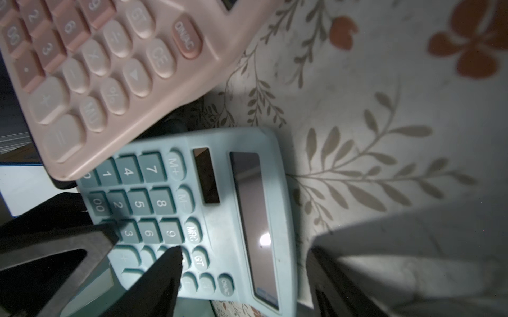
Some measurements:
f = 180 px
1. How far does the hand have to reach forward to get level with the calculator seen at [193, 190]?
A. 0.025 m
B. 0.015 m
A
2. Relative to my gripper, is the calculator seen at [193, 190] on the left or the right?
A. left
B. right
A
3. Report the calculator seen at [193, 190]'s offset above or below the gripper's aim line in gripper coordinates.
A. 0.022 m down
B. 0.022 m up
B
